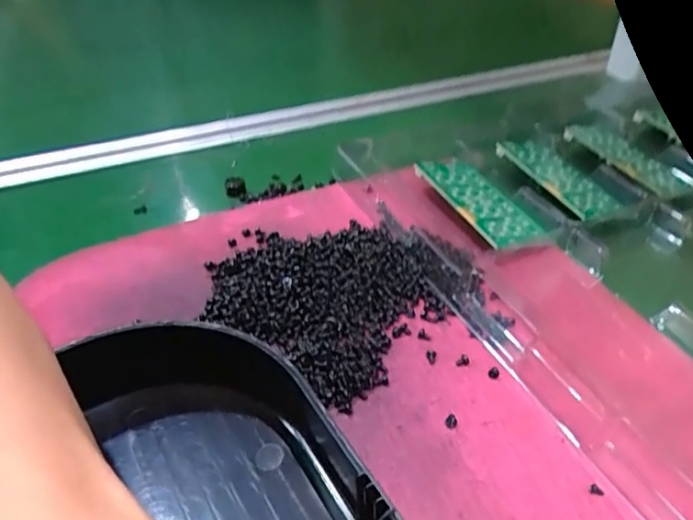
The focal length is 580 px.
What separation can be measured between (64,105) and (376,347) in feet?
1.311

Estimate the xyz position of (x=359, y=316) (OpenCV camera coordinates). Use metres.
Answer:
(0.007, 0.029, 0.302)

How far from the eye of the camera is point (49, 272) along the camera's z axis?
1.121 ft

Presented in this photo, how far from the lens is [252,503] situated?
23.8 centimetres

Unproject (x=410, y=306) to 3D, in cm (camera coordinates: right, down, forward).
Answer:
(3.4, 2.5, 31.1)

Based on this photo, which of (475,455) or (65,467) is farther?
(475,455)

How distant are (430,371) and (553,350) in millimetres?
61

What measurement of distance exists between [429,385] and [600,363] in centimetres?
8.4

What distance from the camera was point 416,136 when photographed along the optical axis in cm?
51.1

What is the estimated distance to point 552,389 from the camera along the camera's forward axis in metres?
0.268

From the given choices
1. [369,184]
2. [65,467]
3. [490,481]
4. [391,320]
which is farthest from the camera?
[369,184]

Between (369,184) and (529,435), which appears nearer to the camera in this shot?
(529,435)

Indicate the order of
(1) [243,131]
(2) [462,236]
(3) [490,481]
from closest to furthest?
(3) [490,481]
(2) [462,236]
(1) [243,131]

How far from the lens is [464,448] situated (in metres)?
0.248

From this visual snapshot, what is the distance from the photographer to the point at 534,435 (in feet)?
0.835

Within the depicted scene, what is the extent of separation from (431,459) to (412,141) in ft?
1.066

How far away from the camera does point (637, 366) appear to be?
0.916 ft

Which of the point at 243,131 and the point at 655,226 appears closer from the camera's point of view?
the point at 655,226

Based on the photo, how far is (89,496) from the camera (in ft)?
0.553

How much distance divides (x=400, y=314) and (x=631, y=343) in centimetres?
11.6

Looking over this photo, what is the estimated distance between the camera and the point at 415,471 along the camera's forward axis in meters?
0.240

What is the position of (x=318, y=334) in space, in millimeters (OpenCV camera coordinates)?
(-14, 37, 291)

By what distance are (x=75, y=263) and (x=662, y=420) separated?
0.317m
